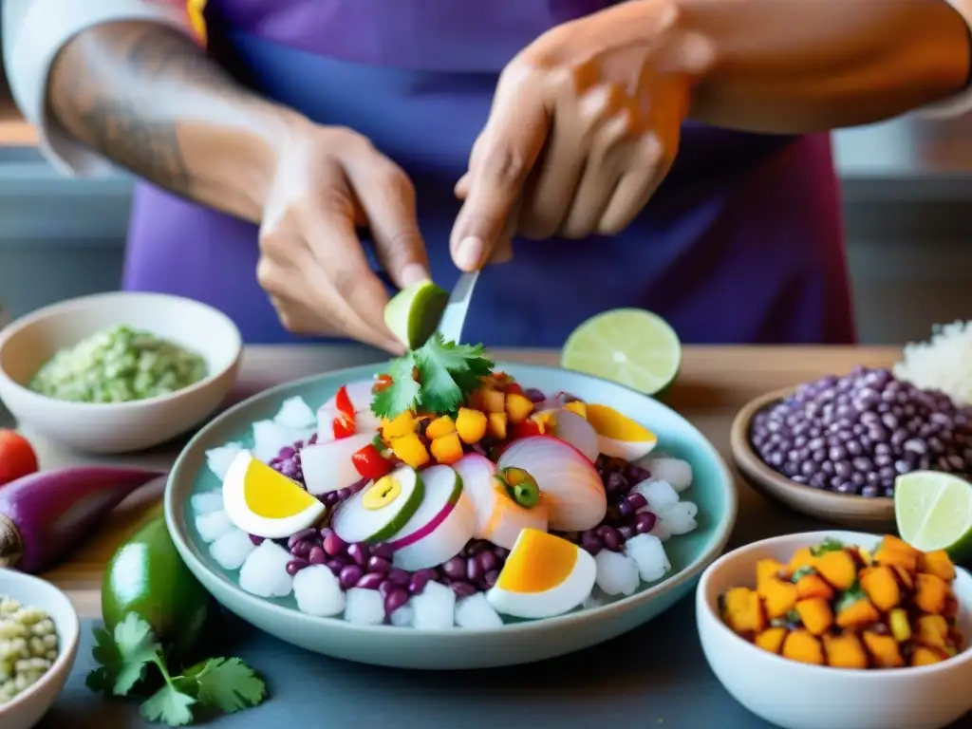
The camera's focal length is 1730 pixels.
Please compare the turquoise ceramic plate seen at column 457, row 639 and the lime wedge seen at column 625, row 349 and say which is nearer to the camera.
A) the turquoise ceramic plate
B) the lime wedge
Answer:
A
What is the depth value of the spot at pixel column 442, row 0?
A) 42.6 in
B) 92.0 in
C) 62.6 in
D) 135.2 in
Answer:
A
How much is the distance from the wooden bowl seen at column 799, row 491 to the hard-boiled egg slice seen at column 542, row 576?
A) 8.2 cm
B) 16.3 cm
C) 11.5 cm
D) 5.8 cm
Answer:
B
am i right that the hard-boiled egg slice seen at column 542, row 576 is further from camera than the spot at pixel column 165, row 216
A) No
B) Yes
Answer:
A
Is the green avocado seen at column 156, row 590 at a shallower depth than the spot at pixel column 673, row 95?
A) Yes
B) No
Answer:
A
